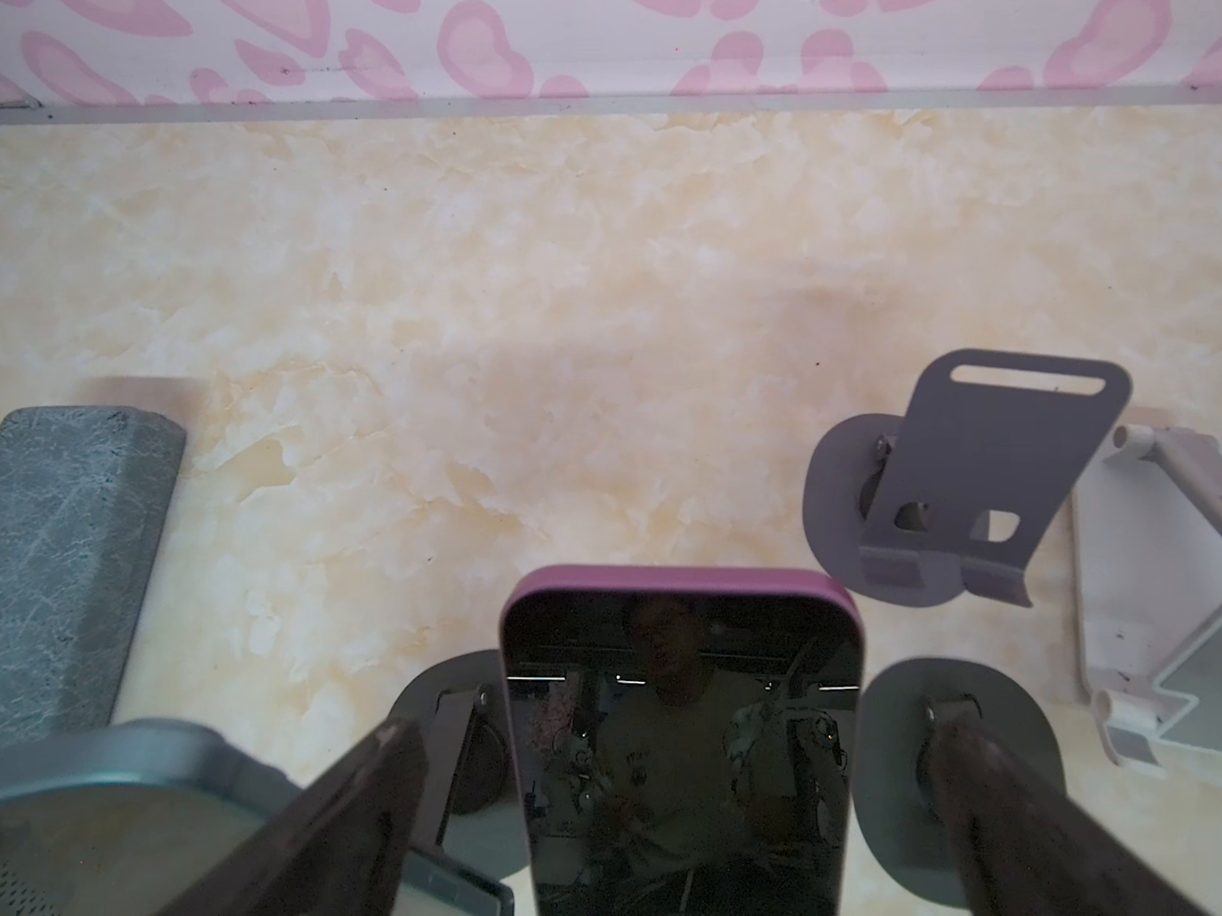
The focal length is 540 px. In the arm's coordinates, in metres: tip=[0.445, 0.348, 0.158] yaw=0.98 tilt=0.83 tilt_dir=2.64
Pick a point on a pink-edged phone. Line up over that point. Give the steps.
Pink-edged phone: at (681, 679)
Spot straight below the gripper: (674, 735)
Offset right in the image ≈ 0.001 m
Offset up in the image ≈ 0.011 m
Image right, in the arm's axes = (cos(yaw), sin(yaw)) = (cos(0.98), sin(0.98)) = (0.557, 0.830)
Image up, in the arm's axes = (-sin(yaw), cos(yaw)) = (-0.830, 0.557)
Move = offset right × image right + offset up × image up = 0.001 × (0.557, 0.830) + 0.011 × (-0.830, 0.557) = (-0.009, 0.007) m
New position = tip + move = (0.445, 0.348) + (-0.009, 0.007) = (0.436, 0.355) m
Distance to move = √((-0.009)² + 0.007²) = 0.011 m
Lined up to begin with (within 0.02 m)? 0.011 < 0.02, so yes
